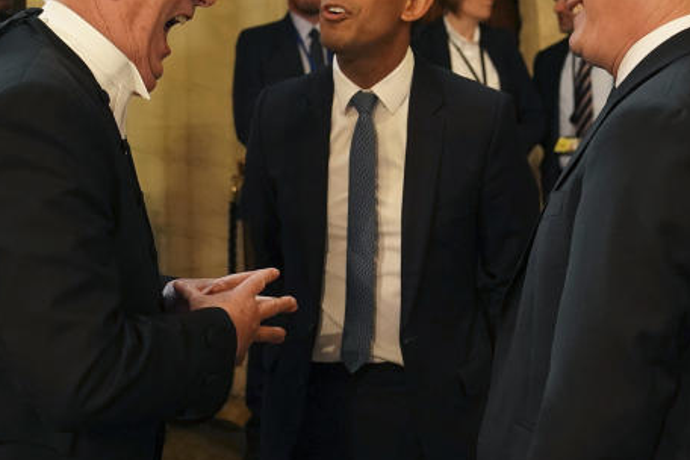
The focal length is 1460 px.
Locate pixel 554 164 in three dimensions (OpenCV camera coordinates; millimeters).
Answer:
(837, -264, 5881)

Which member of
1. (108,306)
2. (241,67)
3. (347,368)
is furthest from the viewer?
(241,67)

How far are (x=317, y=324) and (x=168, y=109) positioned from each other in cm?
321

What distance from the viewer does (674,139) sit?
1702 millimetres

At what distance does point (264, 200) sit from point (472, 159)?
1.40 feet

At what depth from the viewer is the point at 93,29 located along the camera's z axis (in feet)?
6.30

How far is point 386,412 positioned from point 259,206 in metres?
0.49

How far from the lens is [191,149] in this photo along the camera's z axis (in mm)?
5901

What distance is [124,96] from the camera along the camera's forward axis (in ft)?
6.42

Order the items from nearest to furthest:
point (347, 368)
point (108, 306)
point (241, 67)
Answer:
1. point (108, 306)
2. point (347, 368)
3. point (241, 67)

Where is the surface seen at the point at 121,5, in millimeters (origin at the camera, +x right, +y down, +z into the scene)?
(-299, -301, 1934)

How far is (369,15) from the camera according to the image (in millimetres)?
2770

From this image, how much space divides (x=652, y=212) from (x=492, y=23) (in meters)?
5.66

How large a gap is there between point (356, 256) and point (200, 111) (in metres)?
3.25

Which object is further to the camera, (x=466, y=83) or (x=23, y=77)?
(x=466, y=83)

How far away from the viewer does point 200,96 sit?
5895mm

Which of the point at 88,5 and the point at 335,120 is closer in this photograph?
the point at 88,5

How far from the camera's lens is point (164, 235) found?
589 centimetres

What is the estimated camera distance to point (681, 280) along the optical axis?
169 centimetres

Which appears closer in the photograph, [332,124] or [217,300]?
[217,300]

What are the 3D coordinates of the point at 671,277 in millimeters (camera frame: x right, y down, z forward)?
(371, 54, 1685)

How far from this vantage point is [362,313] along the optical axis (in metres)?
2.73

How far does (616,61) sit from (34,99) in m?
0.75
